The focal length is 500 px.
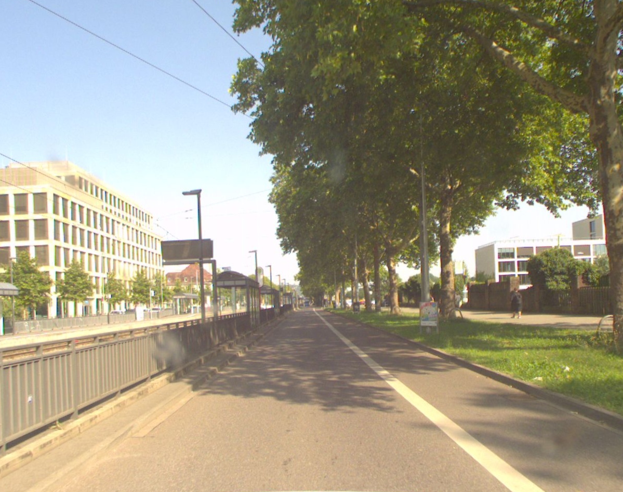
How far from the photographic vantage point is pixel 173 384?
8.86m

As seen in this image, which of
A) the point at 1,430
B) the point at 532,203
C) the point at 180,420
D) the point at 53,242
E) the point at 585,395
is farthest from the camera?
the point at 53,242

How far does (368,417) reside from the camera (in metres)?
6.24

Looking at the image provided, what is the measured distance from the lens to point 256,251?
104 feet

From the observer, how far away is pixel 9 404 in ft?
14.8

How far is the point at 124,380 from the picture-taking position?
7.34m

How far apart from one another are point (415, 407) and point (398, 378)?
8.41ft

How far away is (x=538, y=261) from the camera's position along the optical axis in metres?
33.0

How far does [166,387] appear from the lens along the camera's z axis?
8654 millimetres

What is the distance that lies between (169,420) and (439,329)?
15.2 meters

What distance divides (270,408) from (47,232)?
73992mm

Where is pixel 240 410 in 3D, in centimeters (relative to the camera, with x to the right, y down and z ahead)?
(-104, 235, 705)

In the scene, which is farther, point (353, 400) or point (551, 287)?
point (551, 287)

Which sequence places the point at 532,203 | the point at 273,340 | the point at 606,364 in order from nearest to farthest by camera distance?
the point at 606,364 → the point at 273,340 → the point at 532,203

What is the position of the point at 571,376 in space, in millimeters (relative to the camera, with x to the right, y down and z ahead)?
(3783, 1902, 7322)

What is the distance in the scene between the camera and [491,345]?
44.5 ft

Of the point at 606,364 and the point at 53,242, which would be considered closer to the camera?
the point at 606,364

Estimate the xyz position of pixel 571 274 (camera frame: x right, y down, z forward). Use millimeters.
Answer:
(14813, 1665, 29270)

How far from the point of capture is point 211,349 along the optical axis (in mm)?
14079

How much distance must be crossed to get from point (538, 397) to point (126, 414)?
230 inches

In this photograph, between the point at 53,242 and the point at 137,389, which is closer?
the point at 137,389

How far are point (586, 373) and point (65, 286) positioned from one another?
213ft

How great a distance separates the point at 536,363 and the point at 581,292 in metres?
21.8
